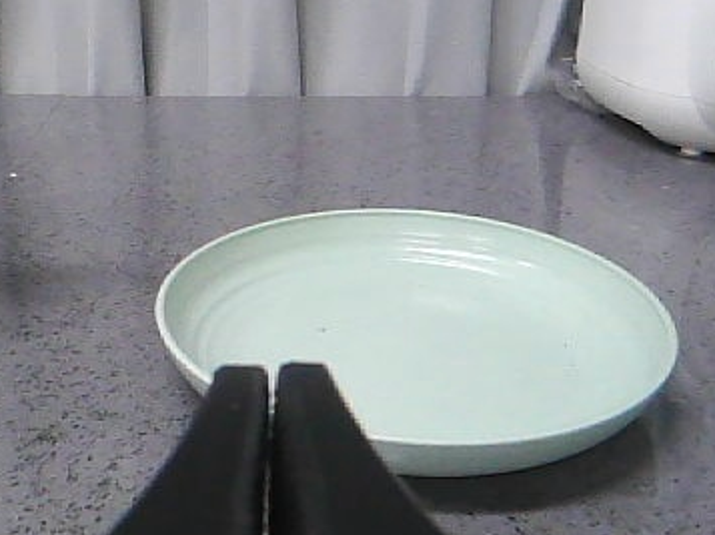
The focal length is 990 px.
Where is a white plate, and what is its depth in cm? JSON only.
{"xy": [485, 345], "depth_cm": 40.1}
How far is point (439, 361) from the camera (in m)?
0.390
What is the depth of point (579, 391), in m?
0.364
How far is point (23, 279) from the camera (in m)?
0.475
